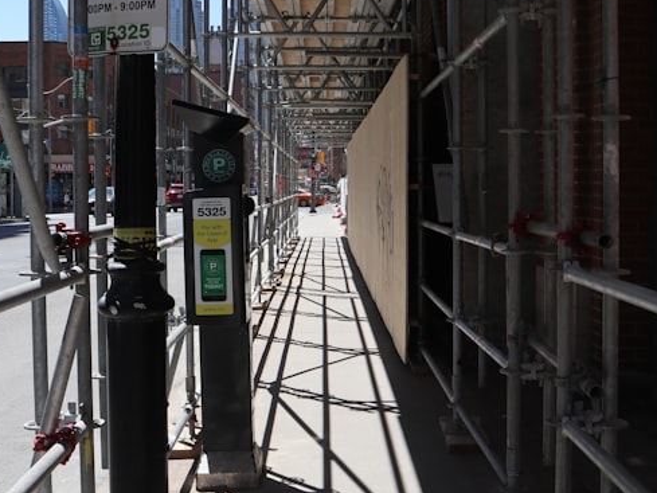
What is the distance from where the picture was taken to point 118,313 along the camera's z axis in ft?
13.1

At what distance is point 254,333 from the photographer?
11163 millimetres

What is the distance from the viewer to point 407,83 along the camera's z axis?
8.23m

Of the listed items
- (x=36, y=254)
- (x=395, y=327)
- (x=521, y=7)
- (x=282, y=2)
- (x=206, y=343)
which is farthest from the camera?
(x=282, y=2)

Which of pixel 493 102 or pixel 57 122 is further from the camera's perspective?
pixel 493 102

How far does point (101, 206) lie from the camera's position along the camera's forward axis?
189 inches

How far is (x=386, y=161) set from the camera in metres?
9.99

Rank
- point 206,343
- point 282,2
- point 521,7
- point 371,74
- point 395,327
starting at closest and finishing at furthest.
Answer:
point 521,7
point 206,343
point 395,327
point 282,2
point 371,74

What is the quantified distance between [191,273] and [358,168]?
38.6 feet

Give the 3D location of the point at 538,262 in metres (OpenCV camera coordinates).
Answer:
(1.80, 0.14, 8.86)

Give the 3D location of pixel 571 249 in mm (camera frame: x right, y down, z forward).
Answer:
(855, 11, 3625)

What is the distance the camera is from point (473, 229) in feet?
24.1

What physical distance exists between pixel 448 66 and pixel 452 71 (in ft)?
0.22

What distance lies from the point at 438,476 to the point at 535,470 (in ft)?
1.99

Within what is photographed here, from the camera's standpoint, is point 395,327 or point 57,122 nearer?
point 57,122

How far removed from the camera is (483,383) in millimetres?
7897

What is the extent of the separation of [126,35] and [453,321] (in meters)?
3.17

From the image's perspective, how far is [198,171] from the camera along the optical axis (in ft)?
18.1

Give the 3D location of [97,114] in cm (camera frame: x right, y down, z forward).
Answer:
(-98, -56, 429)

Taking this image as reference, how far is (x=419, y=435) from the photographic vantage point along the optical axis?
22.3 ft

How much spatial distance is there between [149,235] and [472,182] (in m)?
4.58

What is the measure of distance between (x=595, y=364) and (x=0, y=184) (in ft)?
156

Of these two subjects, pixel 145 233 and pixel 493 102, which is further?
pixel 493 102
